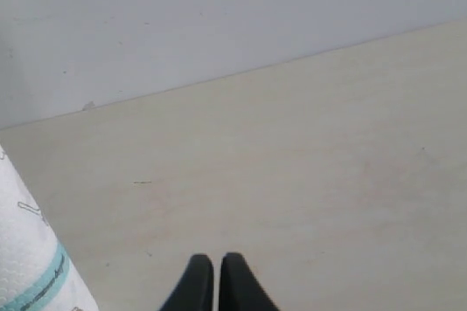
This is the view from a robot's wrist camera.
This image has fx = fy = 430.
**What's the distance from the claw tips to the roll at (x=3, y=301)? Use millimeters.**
Roughly 202 millimeters.

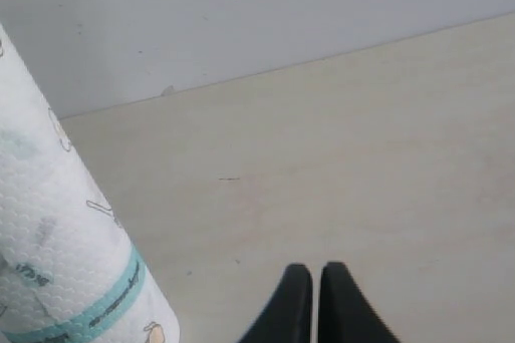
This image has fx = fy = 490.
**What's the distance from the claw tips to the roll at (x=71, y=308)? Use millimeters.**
Roughly 200 millimeters.

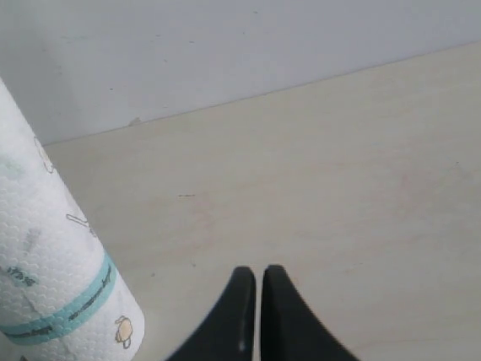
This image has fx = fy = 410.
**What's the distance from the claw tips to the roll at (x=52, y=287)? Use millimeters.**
Roughly 194 millimeters.

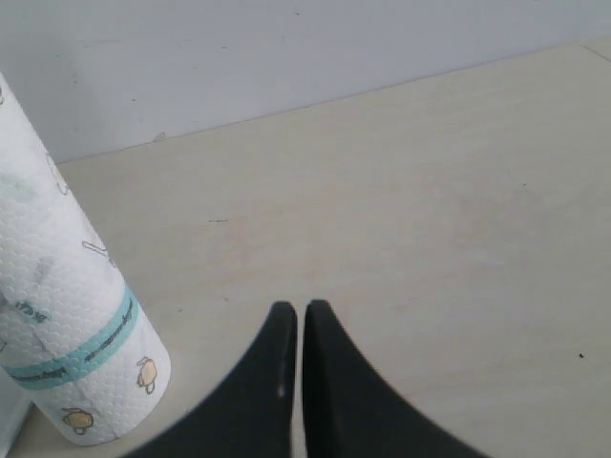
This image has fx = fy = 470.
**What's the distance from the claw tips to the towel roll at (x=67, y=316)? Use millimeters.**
Roughly 192 millimeters.

